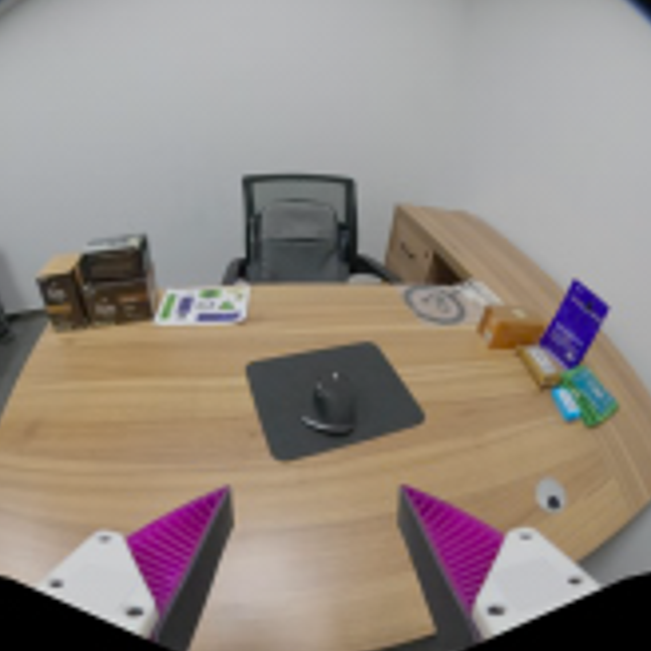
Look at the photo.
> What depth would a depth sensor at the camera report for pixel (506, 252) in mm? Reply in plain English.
Pixel (506, 252) has a depth from the camera of 1269 mm.
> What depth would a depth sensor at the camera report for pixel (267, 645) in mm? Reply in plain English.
Pixel (267, 645) has a depth from the camera of 244 mm.
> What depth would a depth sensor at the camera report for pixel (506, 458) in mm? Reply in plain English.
Pixel (506, 458) has a depth from the camera of 484 mm.
